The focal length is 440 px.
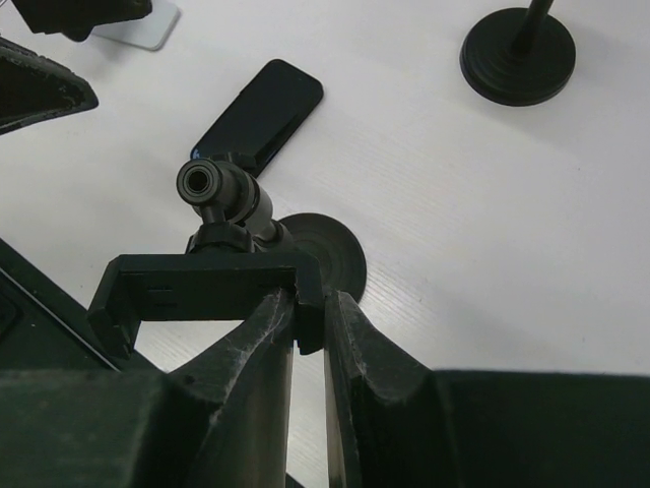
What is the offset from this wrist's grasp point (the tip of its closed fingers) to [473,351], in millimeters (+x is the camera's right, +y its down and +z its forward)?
(135, 76, 234)

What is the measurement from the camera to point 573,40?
0.46 m

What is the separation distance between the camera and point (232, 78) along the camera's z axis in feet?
1.59

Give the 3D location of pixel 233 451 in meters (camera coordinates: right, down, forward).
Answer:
(-0.011, 0.026, 0.054)

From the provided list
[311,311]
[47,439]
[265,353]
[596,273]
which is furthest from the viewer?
[596,273]

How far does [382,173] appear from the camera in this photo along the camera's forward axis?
17.19 inches

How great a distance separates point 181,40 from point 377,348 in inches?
20.56

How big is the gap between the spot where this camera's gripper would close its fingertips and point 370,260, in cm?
26.8

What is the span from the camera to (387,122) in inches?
17.79

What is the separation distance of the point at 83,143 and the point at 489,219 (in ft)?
1.44

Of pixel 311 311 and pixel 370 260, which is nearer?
pixel 311 311

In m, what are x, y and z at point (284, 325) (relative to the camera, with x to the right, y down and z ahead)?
(-0.010, 0.020, 0.107)

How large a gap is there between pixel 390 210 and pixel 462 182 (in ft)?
0.25

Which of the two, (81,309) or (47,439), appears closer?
(47,439)

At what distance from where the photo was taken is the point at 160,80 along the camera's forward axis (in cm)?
49.3

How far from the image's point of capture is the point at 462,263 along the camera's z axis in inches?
15.94

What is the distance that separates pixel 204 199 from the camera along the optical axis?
0.16 metres

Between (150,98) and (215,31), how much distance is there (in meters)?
0.11

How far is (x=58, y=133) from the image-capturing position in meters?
0.49

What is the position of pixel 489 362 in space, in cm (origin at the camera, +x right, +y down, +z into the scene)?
(14.1, 10.2, 38.0)

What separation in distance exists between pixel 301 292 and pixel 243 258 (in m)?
0.02

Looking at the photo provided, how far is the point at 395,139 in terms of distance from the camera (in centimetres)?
44.6

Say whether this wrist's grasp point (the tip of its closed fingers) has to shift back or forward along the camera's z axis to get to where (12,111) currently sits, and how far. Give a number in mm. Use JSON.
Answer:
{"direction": "forward", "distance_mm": 24}

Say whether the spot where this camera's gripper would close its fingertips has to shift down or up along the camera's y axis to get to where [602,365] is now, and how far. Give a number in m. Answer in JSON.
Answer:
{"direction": "down", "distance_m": 0.085}

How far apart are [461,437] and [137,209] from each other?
0.47 meters

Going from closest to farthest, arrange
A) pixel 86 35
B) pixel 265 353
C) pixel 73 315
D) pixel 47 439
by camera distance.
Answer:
1. pixel 47 439
2. pixel 265 353
3. pixel 73 315
4. pixel 86 35
